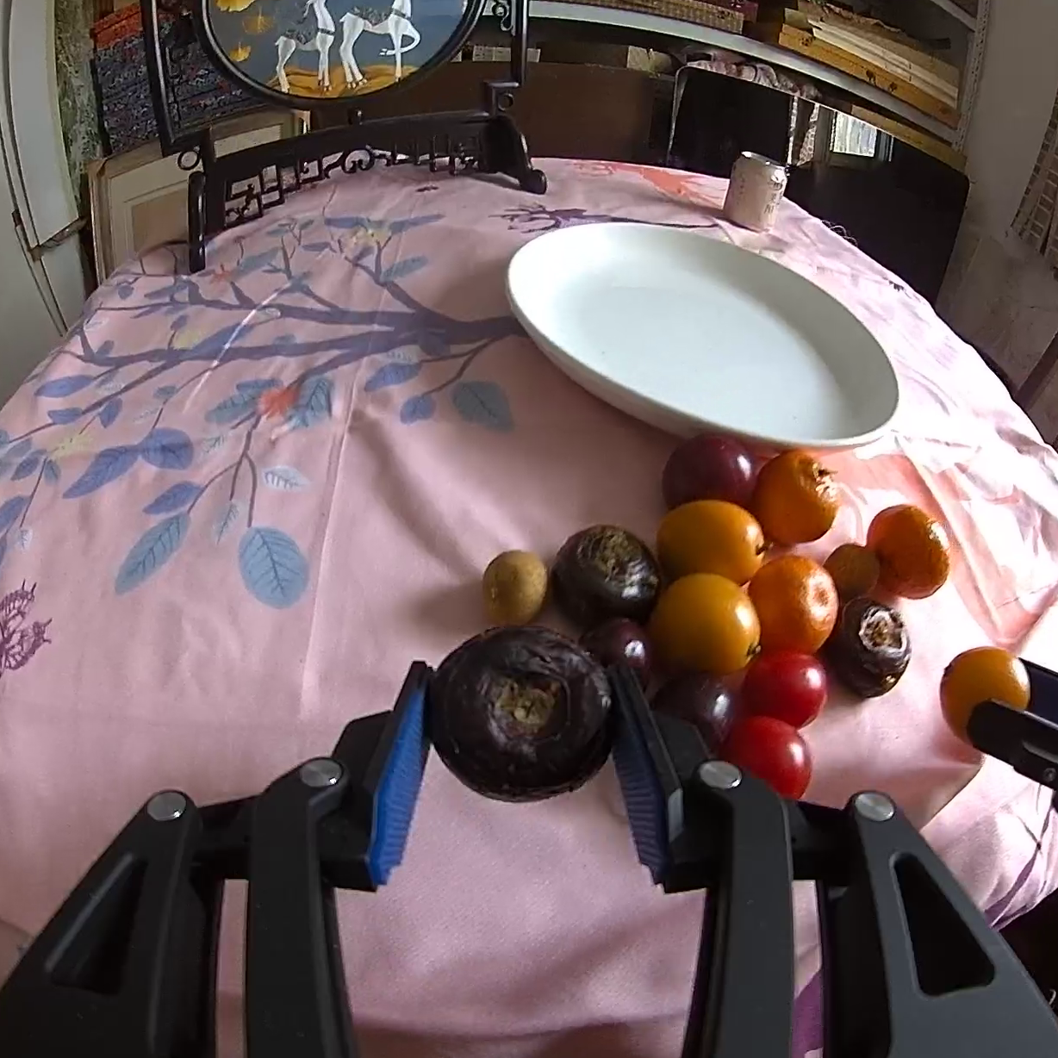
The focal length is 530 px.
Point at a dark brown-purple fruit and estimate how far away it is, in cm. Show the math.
Pixel: (519, 701)
Endpoints: (432, 713), (606, 713)
Apparent span = 606 − 432 = 174 px
Actual span ≈ 3.6 cm
Depth = focal length × actual span ÷ apparent span = 530 × 3.6 ÷ 174 = 11.0 cm
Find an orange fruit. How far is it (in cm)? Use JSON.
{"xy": [701, 628], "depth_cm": 15.5}
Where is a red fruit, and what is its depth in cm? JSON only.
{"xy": [783, 686], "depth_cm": 15.0}
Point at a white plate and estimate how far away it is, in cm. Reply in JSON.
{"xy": [682, 328], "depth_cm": 30.8}
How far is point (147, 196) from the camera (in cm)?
87.8
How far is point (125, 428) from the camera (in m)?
0.24
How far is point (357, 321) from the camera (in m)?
0.30
